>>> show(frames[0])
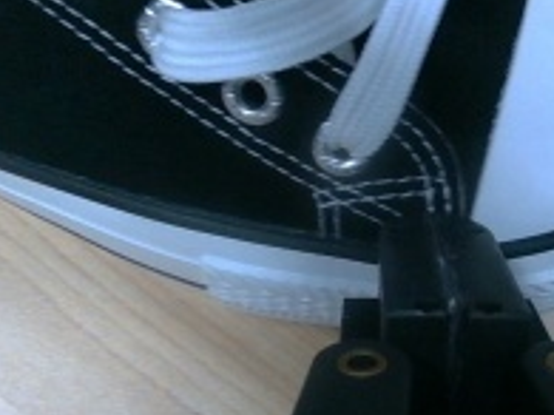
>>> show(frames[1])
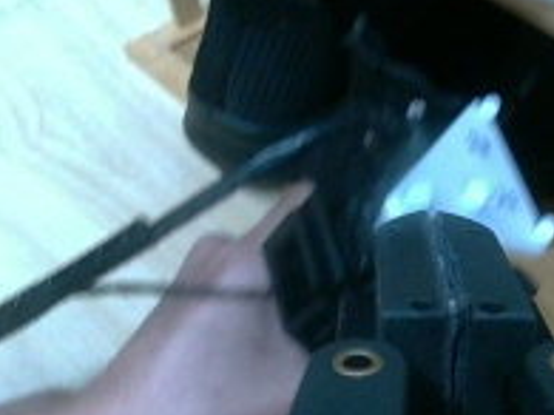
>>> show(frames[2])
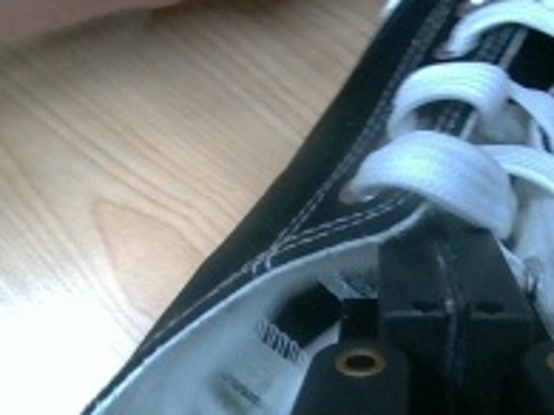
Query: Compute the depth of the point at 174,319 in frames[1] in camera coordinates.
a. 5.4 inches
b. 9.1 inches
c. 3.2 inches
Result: b.
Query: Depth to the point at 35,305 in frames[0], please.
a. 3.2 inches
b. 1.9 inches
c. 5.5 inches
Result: c.
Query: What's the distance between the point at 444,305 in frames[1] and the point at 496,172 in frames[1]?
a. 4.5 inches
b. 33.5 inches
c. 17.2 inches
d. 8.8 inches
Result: a.
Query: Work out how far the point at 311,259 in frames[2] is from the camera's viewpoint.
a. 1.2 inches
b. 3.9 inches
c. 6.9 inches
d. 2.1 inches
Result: b.
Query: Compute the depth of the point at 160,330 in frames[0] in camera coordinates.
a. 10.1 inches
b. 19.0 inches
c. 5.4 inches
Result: c.
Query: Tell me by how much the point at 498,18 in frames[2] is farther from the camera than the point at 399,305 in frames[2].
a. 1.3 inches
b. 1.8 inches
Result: b.
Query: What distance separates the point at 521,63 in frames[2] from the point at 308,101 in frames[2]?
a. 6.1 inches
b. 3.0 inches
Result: b.
